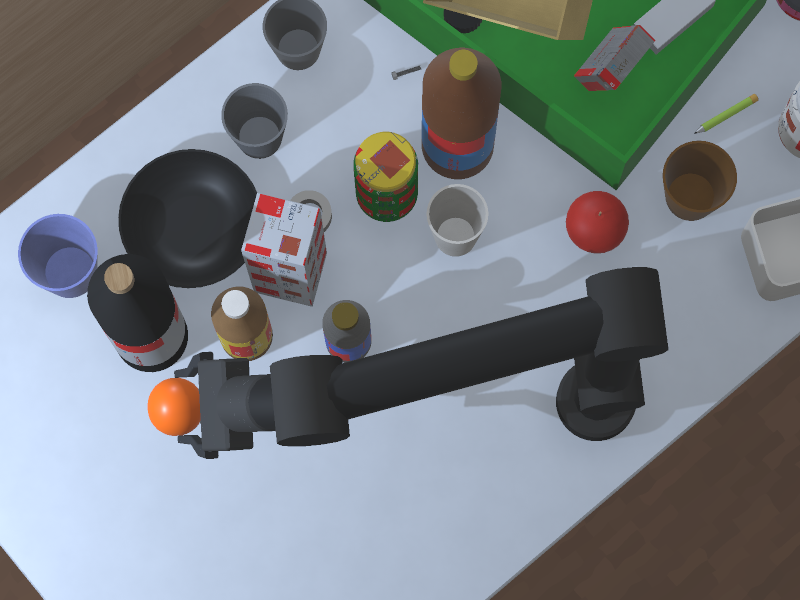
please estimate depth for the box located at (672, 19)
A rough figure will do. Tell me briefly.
About 2.8 m from the camera.
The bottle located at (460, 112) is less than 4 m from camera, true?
yes
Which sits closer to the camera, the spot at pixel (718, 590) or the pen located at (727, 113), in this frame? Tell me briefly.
Looks like the pen located at (727, 113).
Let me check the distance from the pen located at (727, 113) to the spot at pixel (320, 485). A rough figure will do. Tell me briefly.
Around 0.7 m.
